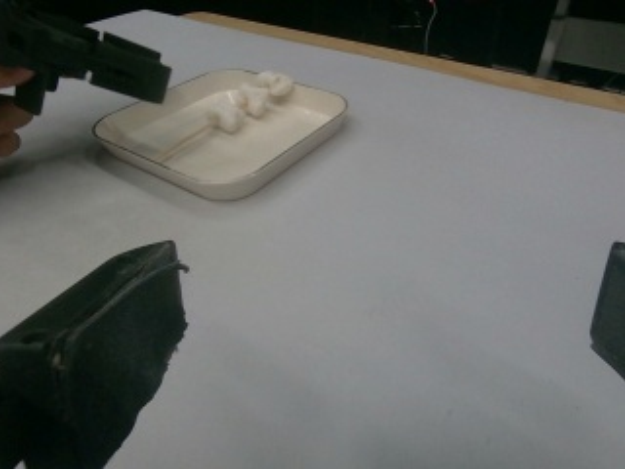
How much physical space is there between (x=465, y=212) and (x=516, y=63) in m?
1.64

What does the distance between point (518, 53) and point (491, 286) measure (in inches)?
66.49

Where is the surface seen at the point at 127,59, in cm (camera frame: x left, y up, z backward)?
(11.6, 11.0, -27.5)

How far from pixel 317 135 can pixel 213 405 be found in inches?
7.68

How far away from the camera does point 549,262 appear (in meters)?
0.22

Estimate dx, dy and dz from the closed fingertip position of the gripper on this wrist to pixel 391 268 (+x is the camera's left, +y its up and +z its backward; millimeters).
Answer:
(-25, -11, -109)

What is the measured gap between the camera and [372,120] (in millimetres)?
349

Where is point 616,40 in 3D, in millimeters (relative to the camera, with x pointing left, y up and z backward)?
(-1010, 647, -1330)

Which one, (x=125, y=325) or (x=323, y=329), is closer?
(x=125, y=325)

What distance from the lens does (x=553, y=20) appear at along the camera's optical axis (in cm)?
142.2

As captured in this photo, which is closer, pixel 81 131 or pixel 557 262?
pixel 557 262

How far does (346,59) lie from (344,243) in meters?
0.30

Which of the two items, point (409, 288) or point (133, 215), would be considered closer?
point (409, 288)

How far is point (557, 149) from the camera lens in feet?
0.99

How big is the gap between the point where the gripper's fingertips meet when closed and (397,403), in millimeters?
82

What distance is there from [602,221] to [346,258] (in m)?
0.16

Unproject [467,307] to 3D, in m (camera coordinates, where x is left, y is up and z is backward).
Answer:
(-0.074, -0.035, -0.198)

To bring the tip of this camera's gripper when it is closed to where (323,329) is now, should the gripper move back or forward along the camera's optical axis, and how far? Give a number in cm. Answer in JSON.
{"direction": "forward", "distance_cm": 8.3}

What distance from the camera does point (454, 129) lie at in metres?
0.33

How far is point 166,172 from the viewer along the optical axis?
275mm

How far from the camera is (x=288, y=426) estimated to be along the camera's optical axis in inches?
6.33

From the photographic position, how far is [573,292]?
0.20 m

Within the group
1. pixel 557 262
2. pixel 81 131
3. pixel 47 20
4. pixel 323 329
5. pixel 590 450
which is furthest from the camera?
pixel 81 131

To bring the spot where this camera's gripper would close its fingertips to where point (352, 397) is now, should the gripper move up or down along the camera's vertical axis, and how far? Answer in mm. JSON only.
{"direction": "down", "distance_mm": 58}

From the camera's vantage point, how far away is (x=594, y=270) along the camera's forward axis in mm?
211

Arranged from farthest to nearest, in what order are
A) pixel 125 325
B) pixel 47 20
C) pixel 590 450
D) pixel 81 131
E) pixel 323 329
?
1. pixel 81 131
2. pixel 47 20
3. pixel 323 329
4. pixel 590 450
5. pixel 125 325

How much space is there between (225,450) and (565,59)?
1.77 m
